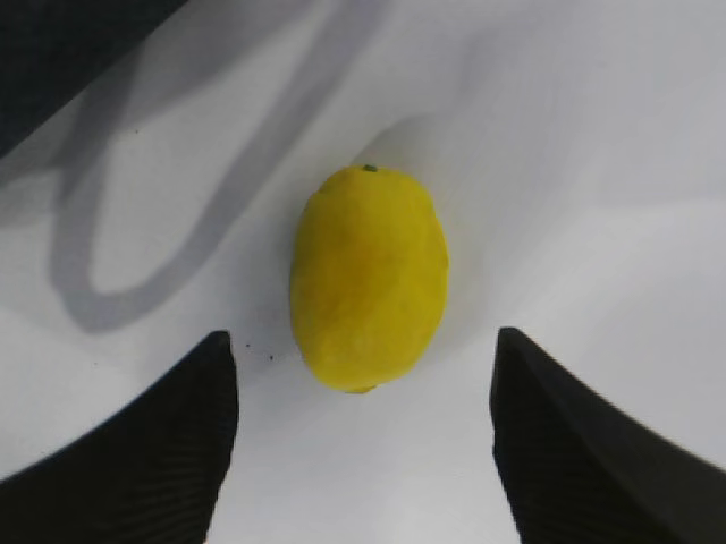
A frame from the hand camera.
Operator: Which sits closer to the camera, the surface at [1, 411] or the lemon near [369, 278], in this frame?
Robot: lemon near [369, 278]
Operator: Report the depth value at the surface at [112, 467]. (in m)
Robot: 0.071
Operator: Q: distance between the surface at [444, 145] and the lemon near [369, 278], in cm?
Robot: 6.7
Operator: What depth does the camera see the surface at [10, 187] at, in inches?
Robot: 8.6
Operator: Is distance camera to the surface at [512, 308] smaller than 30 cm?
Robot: Yes.
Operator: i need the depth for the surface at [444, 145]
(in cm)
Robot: 20.3
